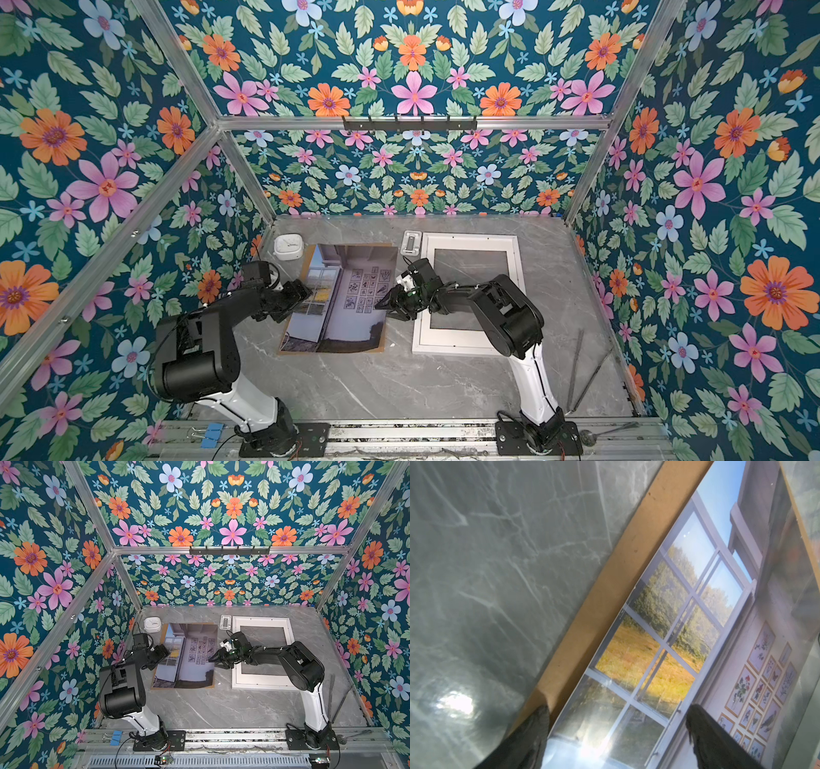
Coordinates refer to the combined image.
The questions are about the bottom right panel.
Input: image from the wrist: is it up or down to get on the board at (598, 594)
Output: up
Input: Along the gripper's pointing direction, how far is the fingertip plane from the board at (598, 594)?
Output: ~36 mm
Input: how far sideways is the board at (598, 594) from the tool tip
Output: left by 13 mm
